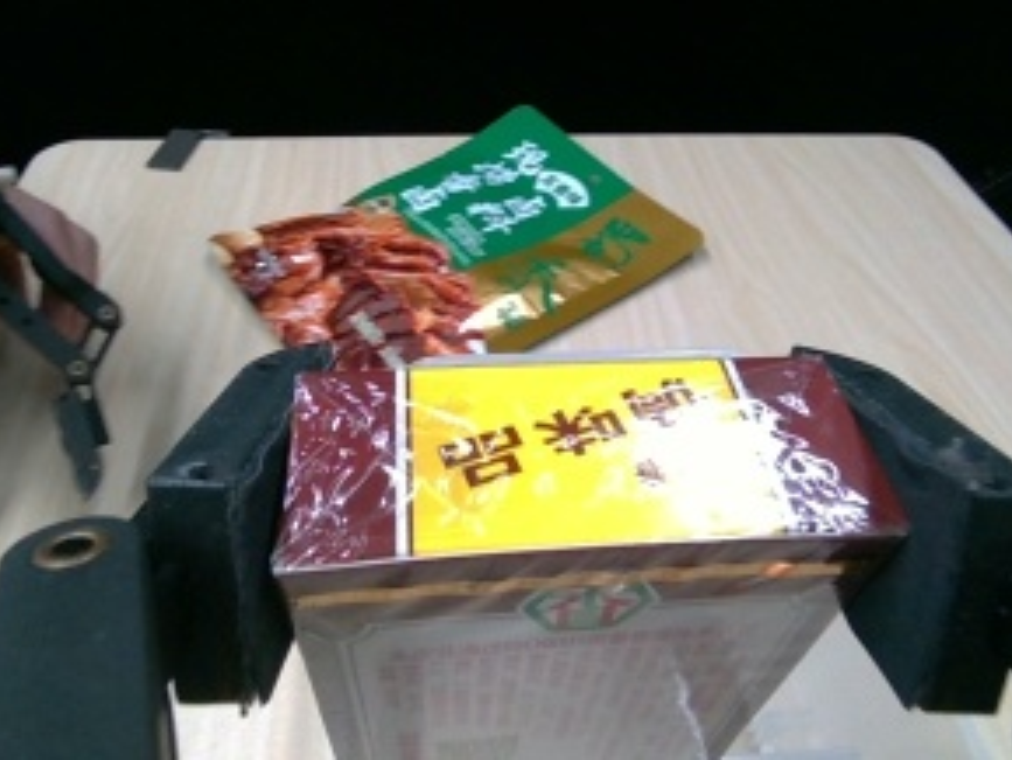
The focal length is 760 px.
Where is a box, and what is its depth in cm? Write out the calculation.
Location: (583, 537)
Edge pixels: (274, 556), (884, 556)
Size in the image = 884 - 274 = 610 px
Real size: about 6.0 cm
Depth = focal length * real size / size in the image = 760 * 6.0 / 610 = 7.5 cm
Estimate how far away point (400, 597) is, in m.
0.072
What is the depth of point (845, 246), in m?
0.447
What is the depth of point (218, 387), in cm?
35.2
